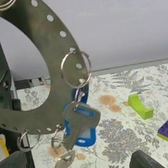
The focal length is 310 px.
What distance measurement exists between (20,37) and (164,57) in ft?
1.67

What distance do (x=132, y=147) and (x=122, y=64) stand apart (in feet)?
1.43

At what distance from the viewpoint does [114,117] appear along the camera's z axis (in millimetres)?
759

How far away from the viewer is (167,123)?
713mm

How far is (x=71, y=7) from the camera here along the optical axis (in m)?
0.89

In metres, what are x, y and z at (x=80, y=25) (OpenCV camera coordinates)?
(-0.010, -0.171, 0.933)

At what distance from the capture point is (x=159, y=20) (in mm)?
1005

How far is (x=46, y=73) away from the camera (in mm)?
979

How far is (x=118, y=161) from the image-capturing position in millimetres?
641

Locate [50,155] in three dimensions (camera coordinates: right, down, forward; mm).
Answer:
(-74, 157, 656)

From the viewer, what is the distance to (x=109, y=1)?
916mm

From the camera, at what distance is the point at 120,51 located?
1026 millimetres

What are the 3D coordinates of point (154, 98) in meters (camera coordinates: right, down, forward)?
(0.190, 0.040, 0.825)

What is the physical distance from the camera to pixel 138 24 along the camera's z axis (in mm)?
990

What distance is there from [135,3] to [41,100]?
16.12 inches
